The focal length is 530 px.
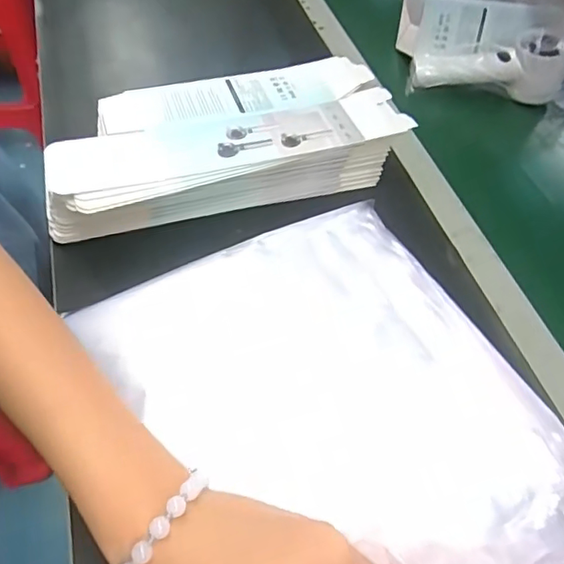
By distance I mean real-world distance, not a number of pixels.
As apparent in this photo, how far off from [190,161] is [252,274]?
0.318 ft

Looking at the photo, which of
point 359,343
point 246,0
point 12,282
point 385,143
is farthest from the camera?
point 246,0

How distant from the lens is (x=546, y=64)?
506 mm

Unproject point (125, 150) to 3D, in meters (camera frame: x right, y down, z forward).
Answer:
(-0.112, -0.094, 0.380)

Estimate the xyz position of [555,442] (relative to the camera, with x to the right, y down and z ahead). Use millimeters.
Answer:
(153, 90, 295)

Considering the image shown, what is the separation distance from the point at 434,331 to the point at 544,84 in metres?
0.332

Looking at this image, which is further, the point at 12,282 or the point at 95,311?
the point at 95,311

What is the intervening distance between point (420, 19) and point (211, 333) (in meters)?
0.410

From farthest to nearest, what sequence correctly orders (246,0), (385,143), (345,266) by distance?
(246,0), (385,143), (345,266)

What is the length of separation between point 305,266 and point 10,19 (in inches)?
43.84

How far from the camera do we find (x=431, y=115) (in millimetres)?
565

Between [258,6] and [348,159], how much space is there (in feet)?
1.096

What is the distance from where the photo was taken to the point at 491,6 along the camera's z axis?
533 millimetres

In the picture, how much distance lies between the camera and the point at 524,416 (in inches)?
12.02

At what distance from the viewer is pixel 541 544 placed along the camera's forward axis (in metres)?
0.274

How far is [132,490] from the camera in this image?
224 mm

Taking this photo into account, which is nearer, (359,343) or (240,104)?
(359,343)

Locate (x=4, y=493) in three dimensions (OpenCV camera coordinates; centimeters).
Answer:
(-46.5, 35.3, 89.2)

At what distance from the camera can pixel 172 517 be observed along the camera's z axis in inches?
8.36

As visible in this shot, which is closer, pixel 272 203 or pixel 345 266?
pixel 345 266

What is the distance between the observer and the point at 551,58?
0.501 metres

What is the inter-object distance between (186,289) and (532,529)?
0.801ft

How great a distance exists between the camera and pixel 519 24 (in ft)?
1.748
